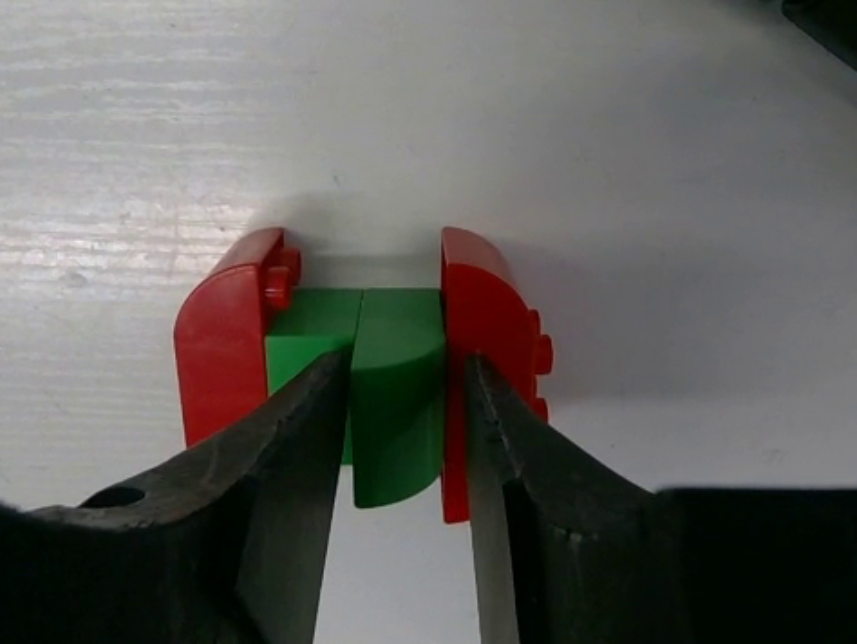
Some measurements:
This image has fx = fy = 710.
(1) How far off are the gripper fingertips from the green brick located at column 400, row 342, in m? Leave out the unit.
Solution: 0.006
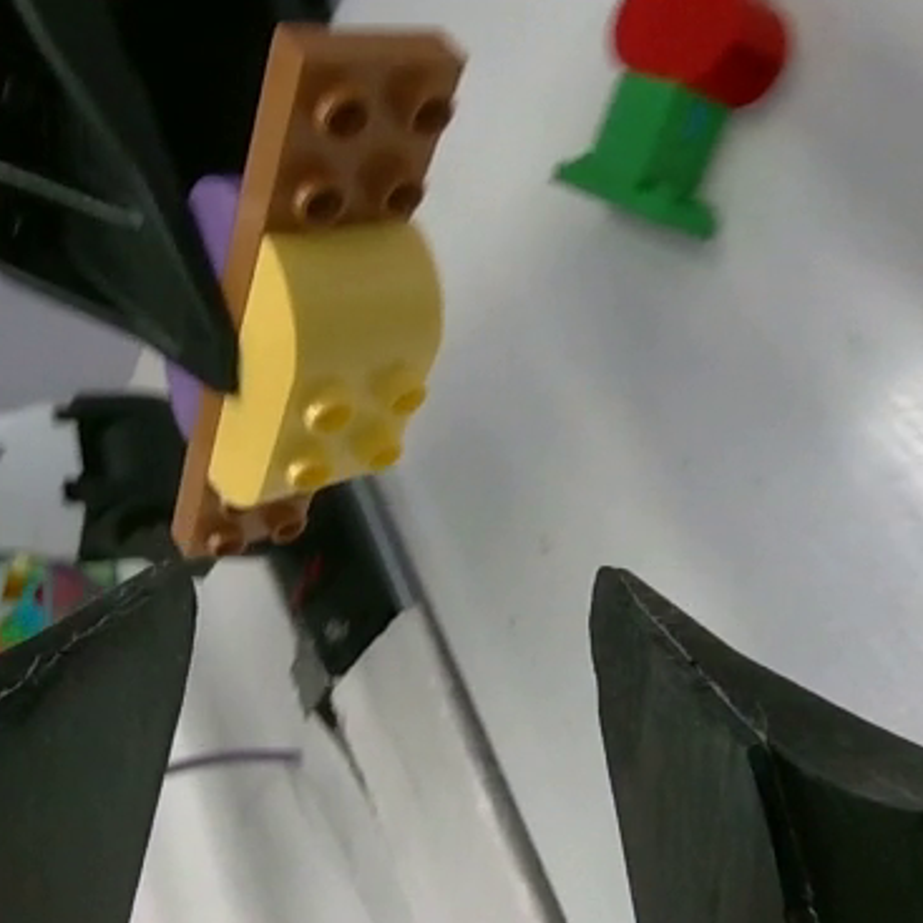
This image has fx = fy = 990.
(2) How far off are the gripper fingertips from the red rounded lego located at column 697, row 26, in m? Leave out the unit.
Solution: 0.277
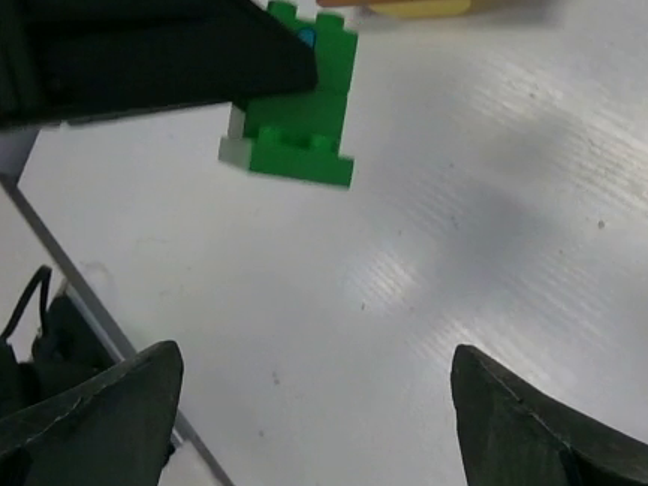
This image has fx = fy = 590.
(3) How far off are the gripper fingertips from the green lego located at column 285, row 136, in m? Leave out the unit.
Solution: 0.070
